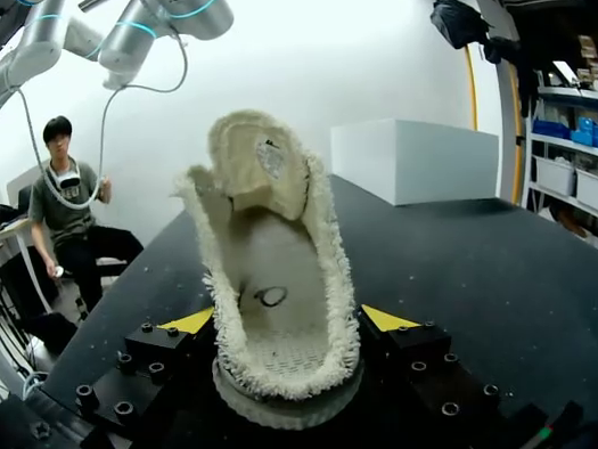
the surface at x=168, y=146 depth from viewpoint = 53.8 inches.
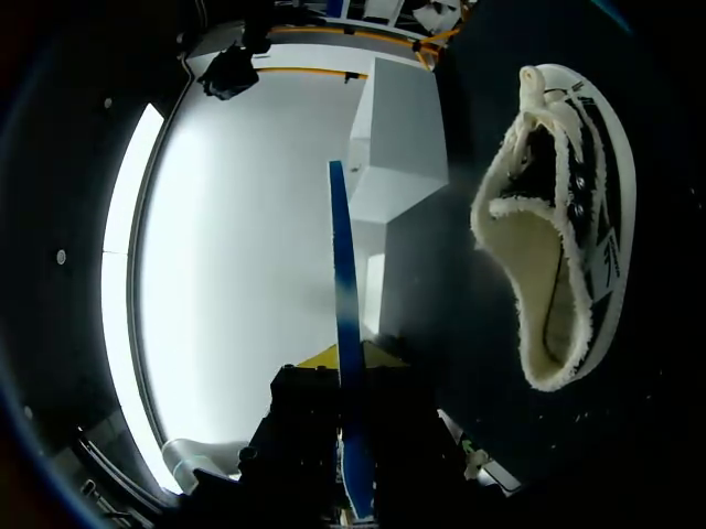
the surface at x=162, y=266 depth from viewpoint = 52.6 inches.
